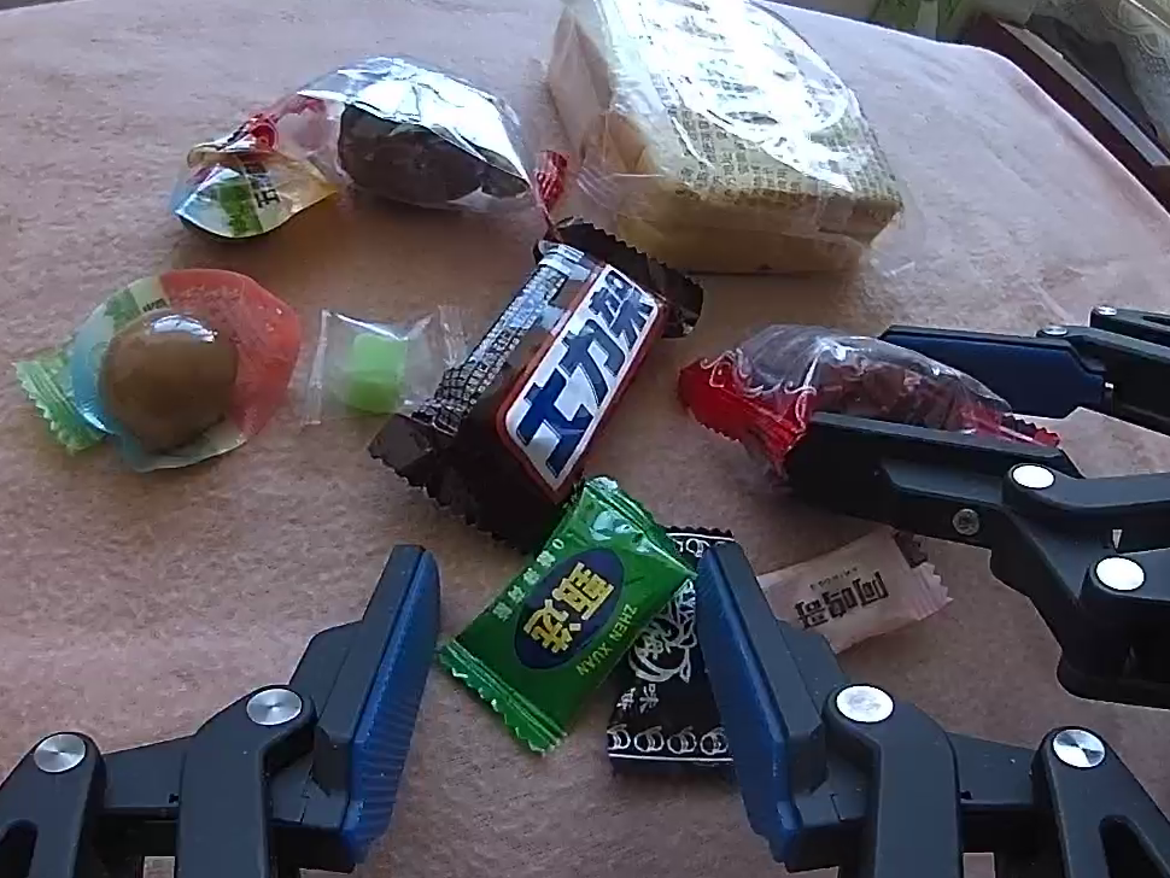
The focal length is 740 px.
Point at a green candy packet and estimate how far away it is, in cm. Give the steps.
Location: (568, 615)
Opposite edges: (521, 571), (620, 656)
Size in pixels = √((620 - 521)² + (656 - 571)²) = 130 px
Real size ≈ 2.2 cm
Distance = focal length · real size / size in pixels = 740 · 2.2 / 130 = 12.5 cm
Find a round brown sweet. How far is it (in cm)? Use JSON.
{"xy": [167, 375], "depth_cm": 12.1}
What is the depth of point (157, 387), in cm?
12.0
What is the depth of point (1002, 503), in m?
0.102
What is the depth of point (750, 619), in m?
0.096
